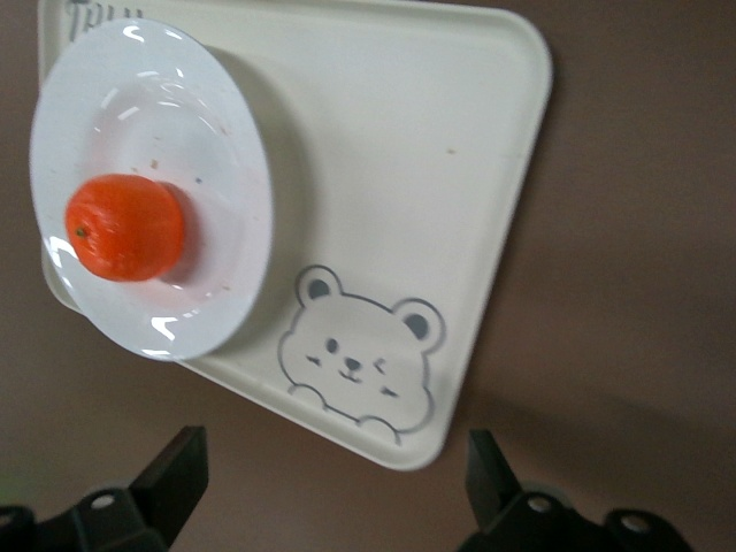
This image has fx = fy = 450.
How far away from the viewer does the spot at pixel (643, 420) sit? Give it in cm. About 22.7 cm from the camera.
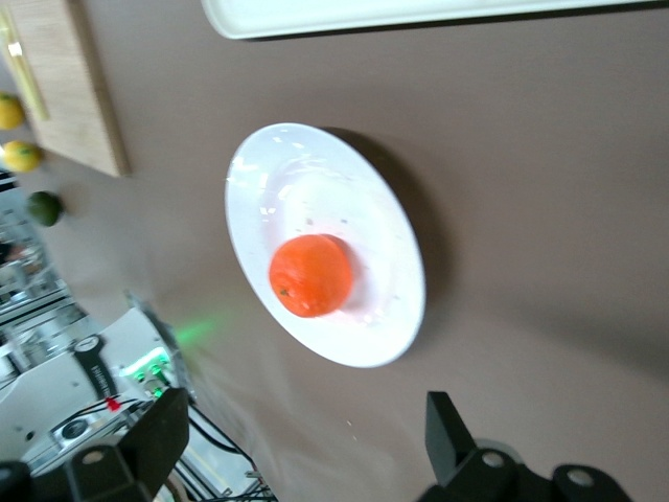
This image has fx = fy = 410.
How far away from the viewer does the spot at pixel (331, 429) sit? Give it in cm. About 51.0 cm from the camera.
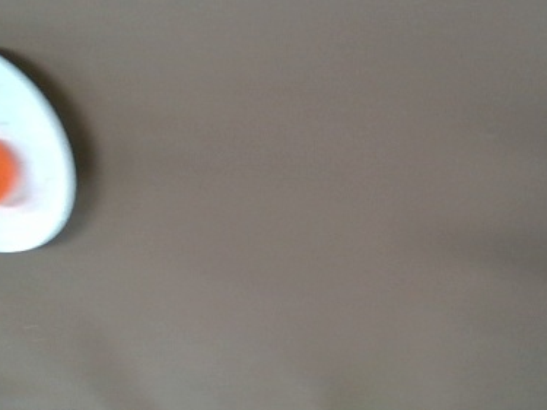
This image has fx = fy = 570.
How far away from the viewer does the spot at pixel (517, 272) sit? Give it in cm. About 50.4 cm from the camera.
